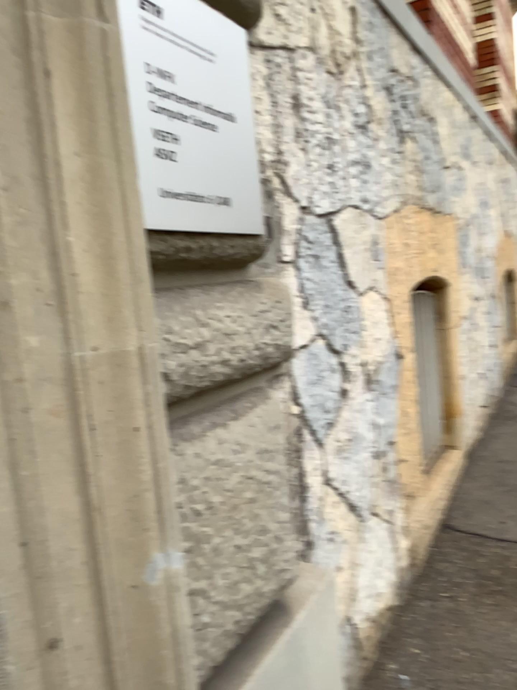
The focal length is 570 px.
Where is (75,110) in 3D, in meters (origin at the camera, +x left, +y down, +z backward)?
(0.22, -0.28, -0.69)

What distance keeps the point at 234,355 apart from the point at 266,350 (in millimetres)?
123

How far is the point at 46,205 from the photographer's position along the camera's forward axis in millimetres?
674

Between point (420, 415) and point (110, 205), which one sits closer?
point (110, 205)

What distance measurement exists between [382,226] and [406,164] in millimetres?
500

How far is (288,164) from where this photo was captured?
4.93 feet

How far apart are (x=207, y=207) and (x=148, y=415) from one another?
0.43 m

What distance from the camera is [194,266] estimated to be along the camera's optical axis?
3.66 feet

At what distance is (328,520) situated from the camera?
1676mm

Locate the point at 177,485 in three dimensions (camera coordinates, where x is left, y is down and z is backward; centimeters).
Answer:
(13, 25, -95)

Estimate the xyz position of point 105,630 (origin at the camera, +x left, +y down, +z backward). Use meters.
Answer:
(0.20, 0.38, -0.74)

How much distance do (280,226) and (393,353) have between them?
1040mm

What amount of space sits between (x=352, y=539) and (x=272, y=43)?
4.86ft

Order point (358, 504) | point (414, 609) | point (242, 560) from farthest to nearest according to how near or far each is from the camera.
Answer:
point (414, 609) → point (358, 504) → point (242, 560)

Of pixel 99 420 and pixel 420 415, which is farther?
pixel 420 415

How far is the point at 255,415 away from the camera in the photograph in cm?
117

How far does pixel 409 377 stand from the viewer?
246cm

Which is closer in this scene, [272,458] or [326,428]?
[272,458]

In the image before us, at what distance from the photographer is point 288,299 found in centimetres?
133

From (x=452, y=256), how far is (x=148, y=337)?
2.91 m

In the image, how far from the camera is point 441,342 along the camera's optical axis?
3.26 m

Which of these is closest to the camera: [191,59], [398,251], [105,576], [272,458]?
[105,576]

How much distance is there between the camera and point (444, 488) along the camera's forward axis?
9.85ft
